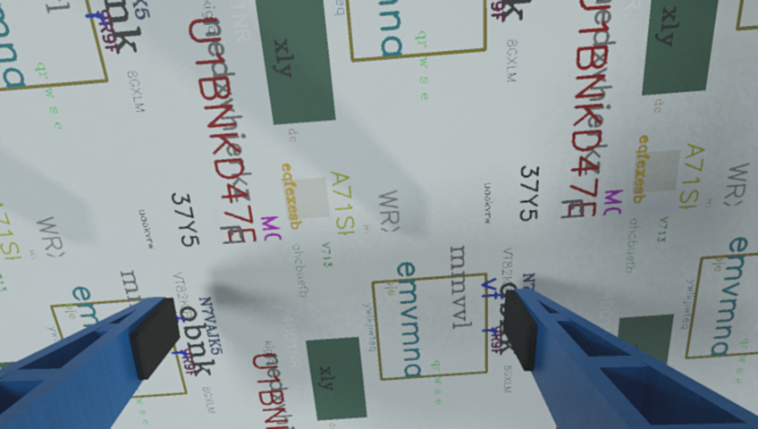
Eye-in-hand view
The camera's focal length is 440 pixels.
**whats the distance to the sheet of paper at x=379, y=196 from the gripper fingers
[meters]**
Something like 0.03 m.

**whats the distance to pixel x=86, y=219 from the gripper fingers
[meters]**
Something like 0.07 m.

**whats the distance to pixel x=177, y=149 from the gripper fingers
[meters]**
Something like 0.06 m.

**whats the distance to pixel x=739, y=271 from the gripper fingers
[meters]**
Something like 0.11 m.

